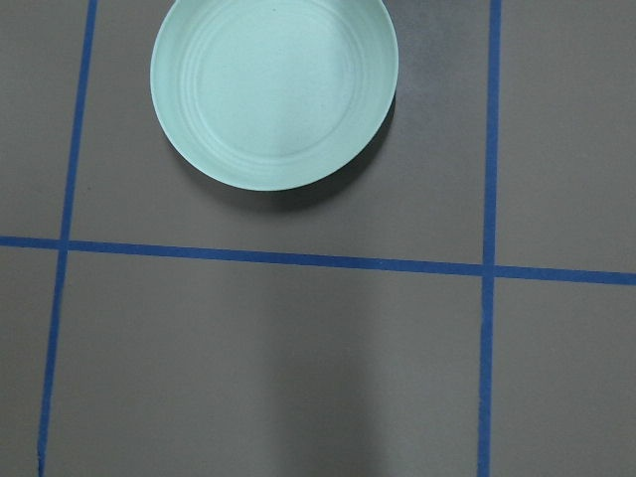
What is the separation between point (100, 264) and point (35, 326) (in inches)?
3.61

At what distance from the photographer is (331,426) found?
41.2 cm

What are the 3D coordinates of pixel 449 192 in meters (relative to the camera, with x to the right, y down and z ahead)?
(0.119, -0.040, 0.417)

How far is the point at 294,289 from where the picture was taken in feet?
1.402

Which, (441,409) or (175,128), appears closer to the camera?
(441,409)

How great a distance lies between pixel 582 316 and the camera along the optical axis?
393 millimetres

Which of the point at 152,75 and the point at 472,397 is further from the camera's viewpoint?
the point at 152,75

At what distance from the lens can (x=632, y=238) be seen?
0.394 meters

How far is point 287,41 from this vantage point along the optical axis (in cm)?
44.6

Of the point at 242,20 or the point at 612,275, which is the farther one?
the point at 242,20

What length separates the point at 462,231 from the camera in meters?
0.412

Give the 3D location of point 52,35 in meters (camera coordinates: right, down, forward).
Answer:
(-0.283, -0.214, 0.485)

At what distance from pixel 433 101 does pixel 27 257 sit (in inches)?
16.96

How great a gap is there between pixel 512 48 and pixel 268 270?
30.5cm

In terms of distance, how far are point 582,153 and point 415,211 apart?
15.4 cm

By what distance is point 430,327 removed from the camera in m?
0.409

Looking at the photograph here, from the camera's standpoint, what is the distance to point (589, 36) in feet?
1.357

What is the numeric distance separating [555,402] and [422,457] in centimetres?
12.2

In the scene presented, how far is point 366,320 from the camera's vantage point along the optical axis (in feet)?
1.367

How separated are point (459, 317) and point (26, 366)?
423mm

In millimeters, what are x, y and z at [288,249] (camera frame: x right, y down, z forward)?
(-28, 12, 431)
